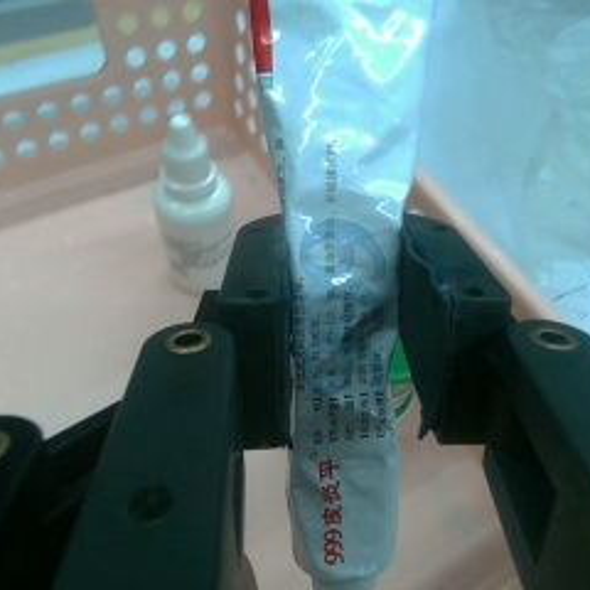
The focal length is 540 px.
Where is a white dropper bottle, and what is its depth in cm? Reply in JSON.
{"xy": [192, 190], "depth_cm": 19.4}
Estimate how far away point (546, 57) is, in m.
0.362
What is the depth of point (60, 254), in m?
0.247
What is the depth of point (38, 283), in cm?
23.7
